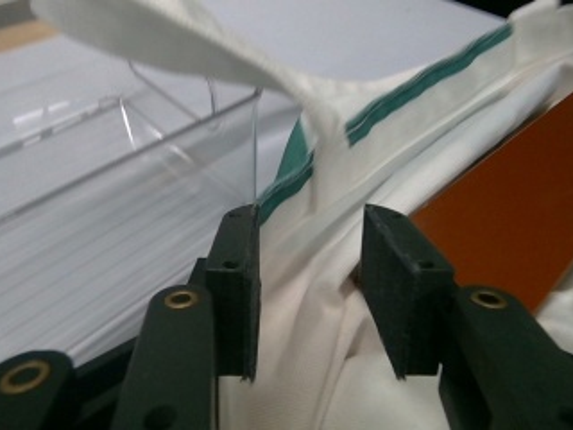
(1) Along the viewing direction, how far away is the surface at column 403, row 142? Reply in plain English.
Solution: Its depth is about 182 millimetres.
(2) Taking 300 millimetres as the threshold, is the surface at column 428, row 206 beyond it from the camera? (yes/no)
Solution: No
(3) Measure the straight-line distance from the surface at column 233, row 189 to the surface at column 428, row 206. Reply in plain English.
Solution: The distance is about 111 millimetres.
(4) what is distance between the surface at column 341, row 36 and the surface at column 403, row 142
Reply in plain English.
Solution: Around 211 millimetres, point to point.
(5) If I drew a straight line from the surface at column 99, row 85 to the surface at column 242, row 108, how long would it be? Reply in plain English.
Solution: Around 109 millimetres, point to point.
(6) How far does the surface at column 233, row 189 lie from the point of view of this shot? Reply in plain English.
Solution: I'd estimate 219 millimetres.
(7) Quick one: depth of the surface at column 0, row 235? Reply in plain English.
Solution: Estimated at 189 millimetres.
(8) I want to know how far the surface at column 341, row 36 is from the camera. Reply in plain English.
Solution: About 351 millimetres.
